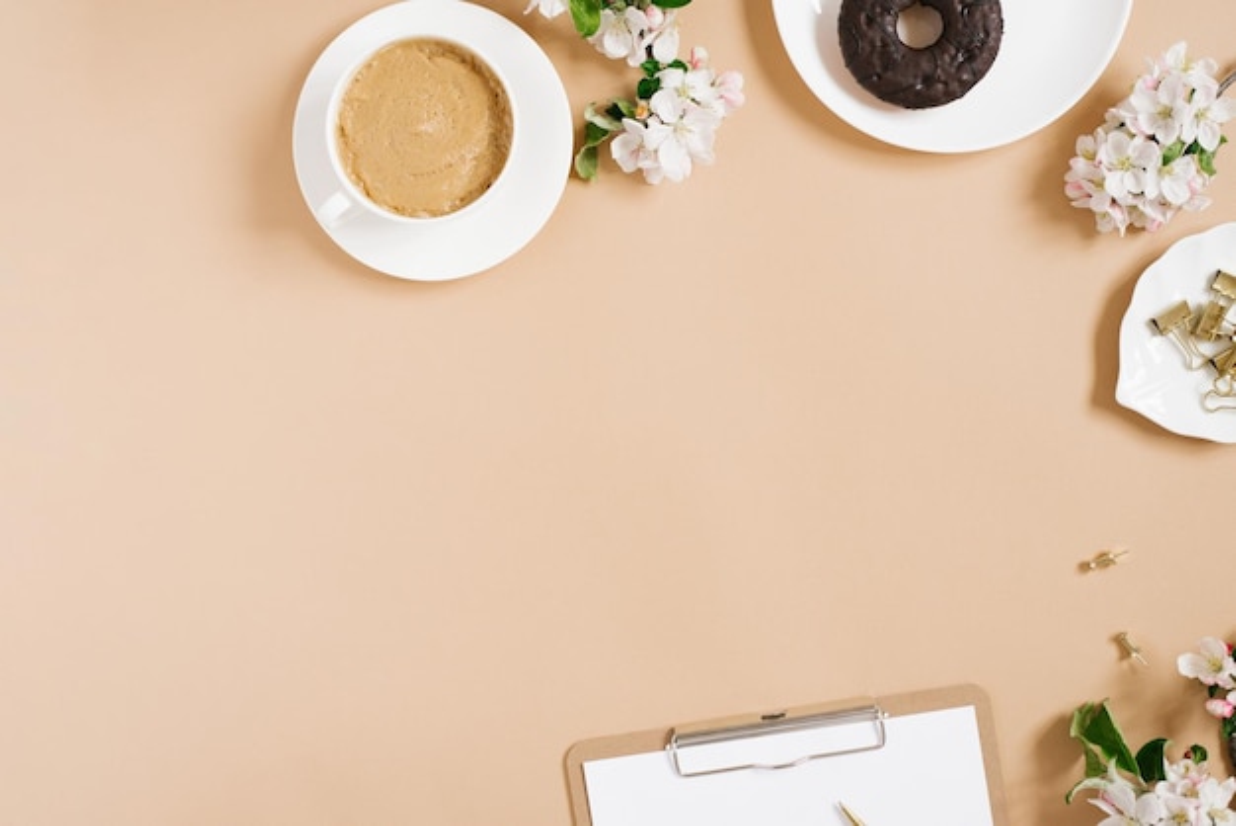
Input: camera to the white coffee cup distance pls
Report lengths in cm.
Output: ~91 cm
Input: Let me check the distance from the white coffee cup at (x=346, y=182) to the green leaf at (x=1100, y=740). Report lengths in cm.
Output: ~49 cm
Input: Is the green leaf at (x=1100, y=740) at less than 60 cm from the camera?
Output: no
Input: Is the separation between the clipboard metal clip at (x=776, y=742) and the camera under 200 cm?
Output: yes
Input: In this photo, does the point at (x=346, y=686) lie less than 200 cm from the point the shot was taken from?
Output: yes
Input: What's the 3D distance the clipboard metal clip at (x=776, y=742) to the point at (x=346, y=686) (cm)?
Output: ~23 cm
